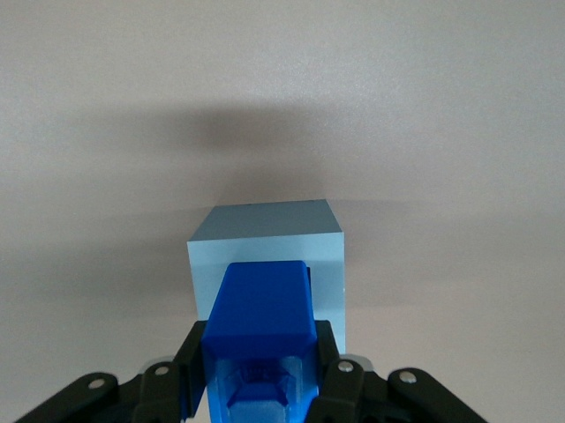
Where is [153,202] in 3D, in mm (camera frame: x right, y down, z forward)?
(-104, -8, 266)

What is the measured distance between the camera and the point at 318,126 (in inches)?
9.98

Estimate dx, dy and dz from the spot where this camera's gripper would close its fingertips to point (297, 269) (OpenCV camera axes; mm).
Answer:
(15, -22, 31)

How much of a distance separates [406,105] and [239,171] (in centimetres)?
13.4

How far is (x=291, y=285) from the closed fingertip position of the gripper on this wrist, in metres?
0.025

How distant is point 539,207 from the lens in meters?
0.272

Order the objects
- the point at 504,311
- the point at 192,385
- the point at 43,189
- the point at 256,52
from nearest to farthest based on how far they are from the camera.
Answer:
1. the point at 192,385
2. the point at 256,52
3. the point at 43,189
4. the point at 504,311

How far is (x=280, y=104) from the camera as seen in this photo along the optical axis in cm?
24.9

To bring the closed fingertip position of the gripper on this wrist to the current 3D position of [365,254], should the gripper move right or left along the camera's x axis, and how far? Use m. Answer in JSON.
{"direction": "right", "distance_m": 0.074}

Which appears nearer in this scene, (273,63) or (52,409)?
(52,409)

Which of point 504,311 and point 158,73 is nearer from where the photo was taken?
point 158,73

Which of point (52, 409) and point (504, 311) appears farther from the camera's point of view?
point (504, 311)

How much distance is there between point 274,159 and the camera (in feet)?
0.850

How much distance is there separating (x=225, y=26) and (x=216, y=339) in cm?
20.9

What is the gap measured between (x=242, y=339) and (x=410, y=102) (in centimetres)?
20.8

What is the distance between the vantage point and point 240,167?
0.260 m

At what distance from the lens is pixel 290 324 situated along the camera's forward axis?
0.448 feet

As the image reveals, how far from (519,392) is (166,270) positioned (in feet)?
1.120

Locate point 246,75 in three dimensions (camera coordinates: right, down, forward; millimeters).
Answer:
(-29, -99, 244)

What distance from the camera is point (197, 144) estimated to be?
0.839 ft

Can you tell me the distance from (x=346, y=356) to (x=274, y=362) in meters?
0.028

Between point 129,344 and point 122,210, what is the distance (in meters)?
0.122

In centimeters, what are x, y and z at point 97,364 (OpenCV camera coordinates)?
(-16.9, 13.7, 30.1)

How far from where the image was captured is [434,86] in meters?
0.248

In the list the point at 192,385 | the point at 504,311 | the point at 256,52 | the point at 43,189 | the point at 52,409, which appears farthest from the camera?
the point at 504,311

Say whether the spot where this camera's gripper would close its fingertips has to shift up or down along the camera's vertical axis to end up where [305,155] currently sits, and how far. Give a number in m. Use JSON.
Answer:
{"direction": "up", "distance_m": 0.096}

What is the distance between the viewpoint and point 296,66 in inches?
9.58
